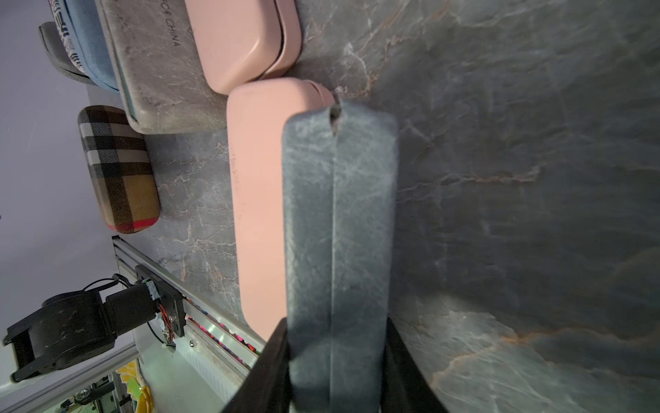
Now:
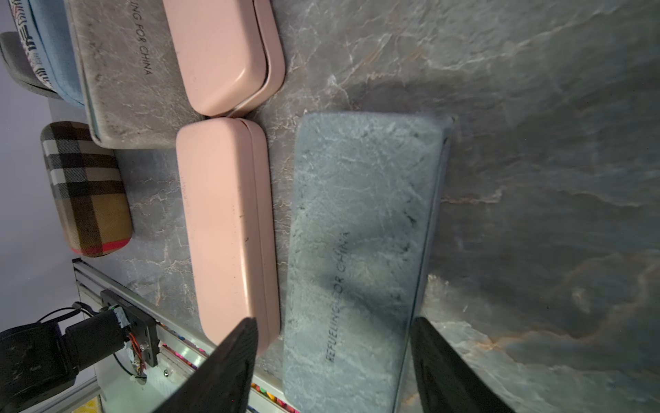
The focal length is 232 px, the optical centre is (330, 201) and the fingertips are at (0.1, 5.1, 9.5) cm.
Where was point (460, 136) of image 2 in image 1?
[492, 105]
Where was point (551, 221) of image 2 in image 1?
[600, 203]
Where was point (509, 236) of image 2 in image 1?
[547, 220]
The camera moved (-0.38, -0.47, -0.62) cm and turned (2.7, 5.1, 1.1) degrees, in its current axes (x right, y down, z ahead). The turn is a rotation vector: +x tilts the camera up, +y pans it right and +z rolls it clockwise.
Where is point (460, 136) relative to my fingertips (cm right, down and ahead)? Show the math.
Same point in image 1: (492, 105)
Lens distortion: small
With the camera's turn undone = (492, 105) rotated by (-2.7, -5.1, -1.1) degrees = (459, 120)
Shift in y = 120 - 136 = -16 px
Pixels from centre = 120 - 201 = -81 px
Depth = (focal length * move down - pixels from centre * move ahead) / shift = (232 * (-0.47) - (-81) * (-0.62)) / (-16) = (-109.04 - 50.22) / (-16) = -159.26 / (-16) = 10.0 cm
Right of the camera ~ 5.6 cm
Down from the camera ~ -2.6 cm
From the fingertips = (right, down, depth) - fingertips = (5.6, -2.6, 10.0) - (0.1, 5.1, 9.5) = (5.5, -7.7, 0.5) cm
Between the fingers? no
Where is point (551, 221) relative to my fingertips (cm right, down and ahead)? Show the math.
Same point in image 1: (600, 203)
Lens distortion: small
With the camera's turn undone = (600, 203) rotated by (-2.7, -5.1, -1.1) degrees = (556, 209)
Shift in y = 209 - 221 = -12 px
Pixels from centre = 209 - 201 = 8 px
Depth = (focal length * move down - pixels from centre * move ahead) / shift = (232 * (-0.47) - 8 * (-0.62)) / (-12) = (-109.04 - (-4.96)) / (-12) = -104.08 / (-12) = 8.7 cm
Right of the camera = (x - centre x) * depth / focal length = (551 - 330) * 8.7 / 232 = 8.3 cm
Down from the camera = (y - centre y) * depth / focal length = (221 - 201) * 8.7 / 232 = 0.8 cm
From the fingertips = (right, down, depth) - fingertips = (8.3, 0.8, 8.7) - (0.1, 5.1, 9.5) = (8.2, -4.3, -0.8) cm
Between the fingers? no
